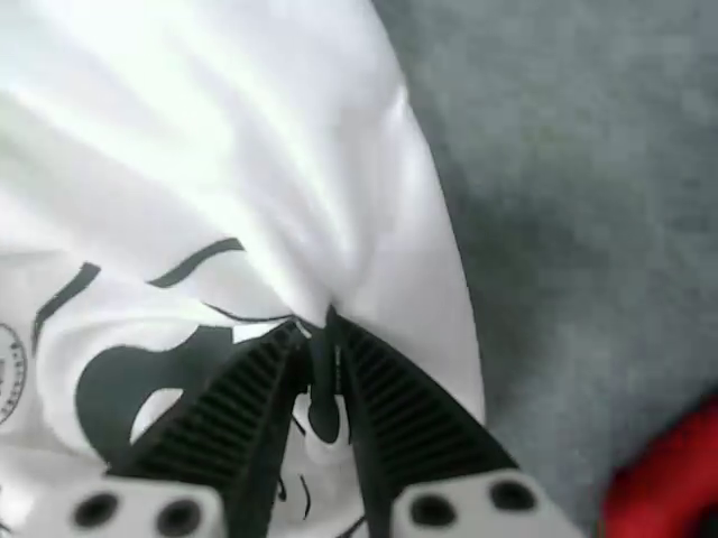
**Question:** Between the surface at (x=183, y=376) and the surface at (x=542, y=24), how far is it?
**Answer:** 12.3 centimetres

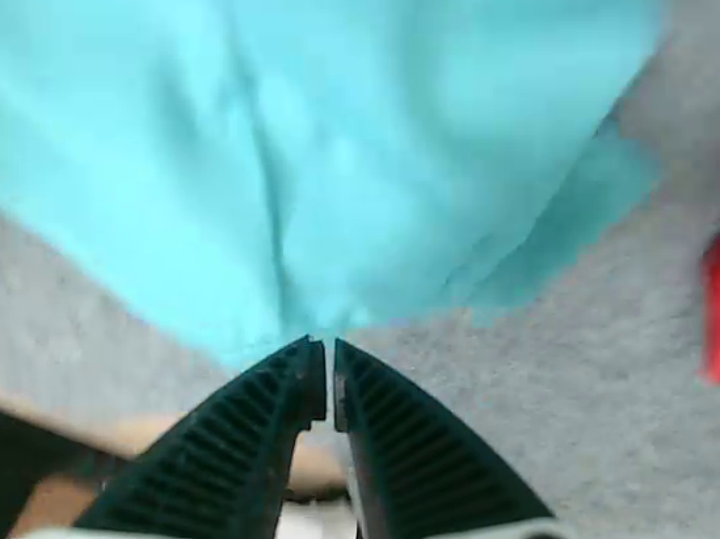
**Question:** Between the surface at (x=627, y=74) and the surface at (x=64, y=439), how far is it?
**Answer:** 24.9 centimetres

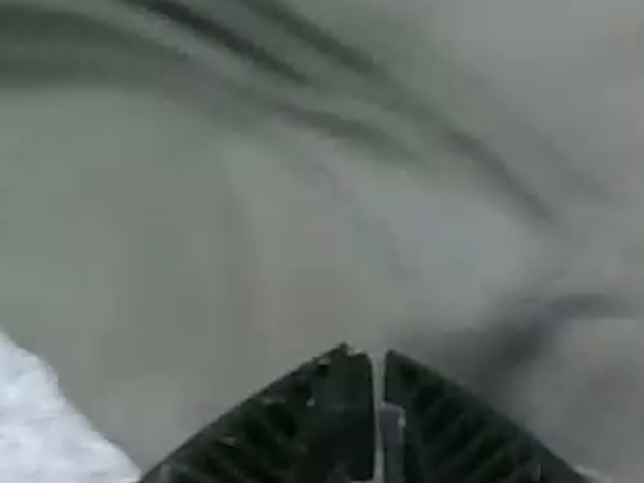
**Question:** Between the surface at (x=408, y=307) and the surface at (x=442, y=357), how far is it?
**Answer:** 0.9 centimetres

